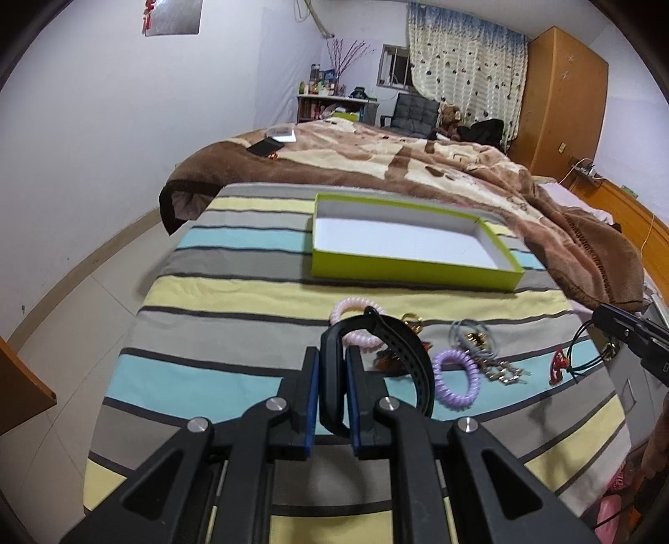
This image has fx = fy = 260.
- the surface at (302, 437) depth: 6.5 cm
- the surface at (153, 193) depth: 117.3 cm
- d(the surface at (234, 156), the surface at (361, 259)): 66.6 cm
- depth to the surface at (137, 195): 106.7 cm
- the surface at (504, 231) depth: 43.2 cm
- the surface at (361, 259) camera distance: 25.1 cm
